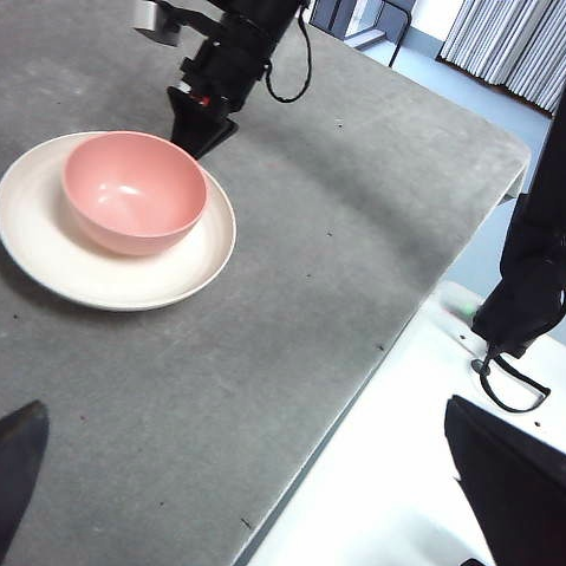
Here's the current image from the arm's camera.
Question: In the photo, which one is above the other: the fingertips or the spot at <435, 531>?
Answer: the fingertips

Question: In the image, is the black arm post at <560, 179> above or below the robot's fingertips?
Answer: above

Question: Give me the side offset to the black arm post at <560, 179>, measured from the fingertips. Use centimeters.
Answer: 25.9 centimeters to the right

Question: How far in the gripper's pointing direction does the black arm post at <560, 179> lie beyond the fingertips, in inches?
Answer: ~13.7 inches

